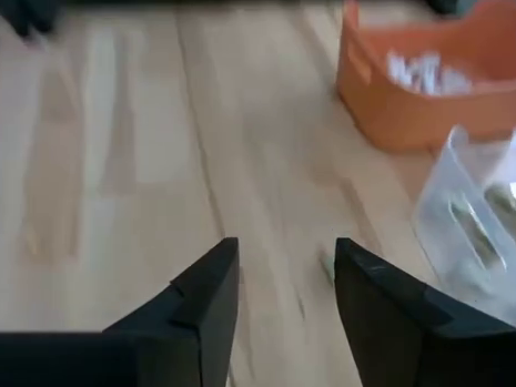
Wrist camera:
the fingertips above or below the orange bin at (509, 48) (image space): Below
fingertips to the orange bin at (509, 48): Right: 250 millimeters, up: 72 millimeters, forward: 309 millimeters
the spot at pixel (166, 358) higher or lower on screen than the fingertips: Lower
